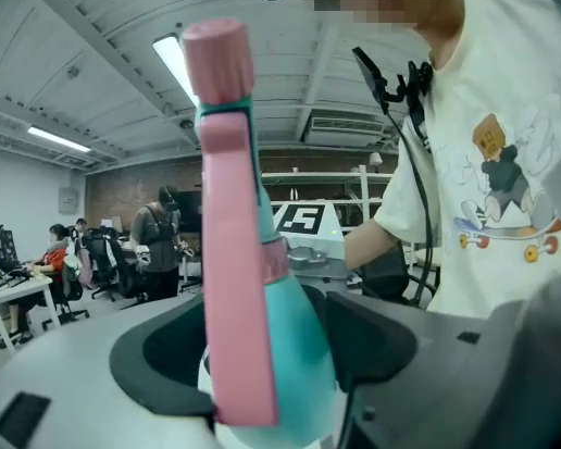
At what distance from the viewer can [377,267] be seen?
143.9 centimetres

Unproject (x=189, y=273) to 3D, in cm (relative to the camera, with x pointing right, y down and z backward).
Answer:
(-171.6, 95.7, -283.9)

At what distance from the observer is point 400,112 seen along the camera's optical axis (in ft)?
7.501

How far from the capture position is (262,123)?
255.2cm

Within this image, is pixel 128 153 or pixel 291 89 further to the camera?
pixel 128 153

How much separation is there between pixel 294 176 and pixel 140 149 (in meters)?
3.410

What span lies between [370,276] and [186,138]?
3318 millimetres

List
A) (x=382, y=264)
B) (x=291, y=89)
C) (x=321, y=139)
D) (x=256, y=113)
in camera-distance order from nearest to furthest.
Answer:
(x=382, y=264) → (x=291, y=89) → (x=256, y=113) → (x=321, y=139)

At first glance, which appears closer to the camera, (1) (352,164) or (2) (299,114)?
(2) (299,114)

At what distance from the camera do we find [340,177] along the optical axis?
266.2 centimetres

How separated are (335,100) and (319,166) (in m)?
1.261

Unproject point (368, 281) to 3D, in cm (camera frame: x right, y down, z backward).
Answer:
(81.0, 52.8, -141.1)

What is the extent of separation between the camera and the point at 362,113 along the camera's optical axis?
2.253 m

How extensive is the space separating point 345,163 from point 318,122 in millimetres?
1135

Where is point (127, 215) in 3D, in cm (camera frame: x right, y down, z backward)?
(-327.6, -14.3, -273.3)

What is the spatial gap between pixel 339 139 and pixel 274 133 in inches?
49.45

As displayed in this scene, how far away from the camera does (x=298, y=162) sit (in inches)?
119.82

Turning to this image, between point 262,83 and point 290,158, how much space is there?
1.530m

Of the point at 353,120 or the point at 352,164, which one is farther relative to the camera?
the point at 352,164

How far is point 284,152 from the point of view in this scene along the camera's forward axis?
301.6 centimetres

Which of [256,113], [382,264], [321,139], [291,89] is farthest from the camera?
[321,139]

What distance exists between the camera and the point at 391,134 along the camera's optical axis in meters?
2.727

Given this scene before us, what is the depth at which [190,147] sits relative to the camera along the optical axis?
280.0cm
